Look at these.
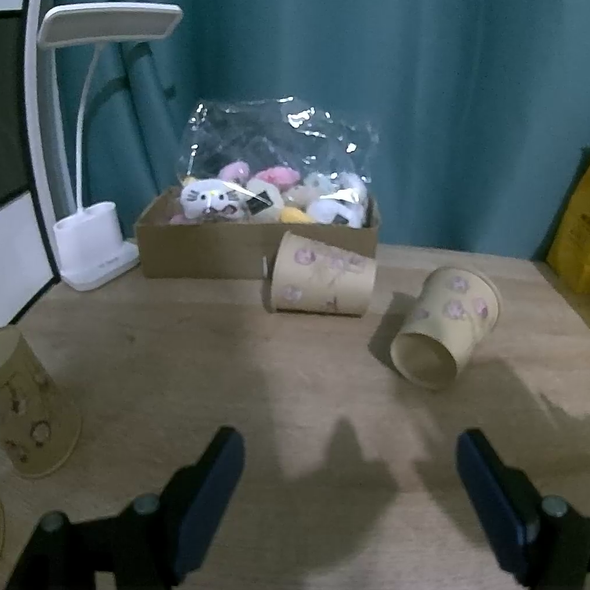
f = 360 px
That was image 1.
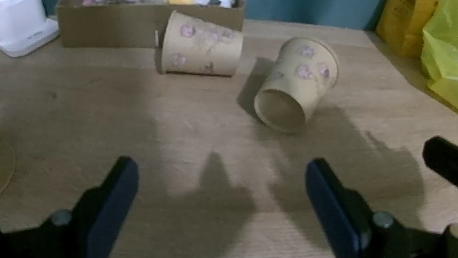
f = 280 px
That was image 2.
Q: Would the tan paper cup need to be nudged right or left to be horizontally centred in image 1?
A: left
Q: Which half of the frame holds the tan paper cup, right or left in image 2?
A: right
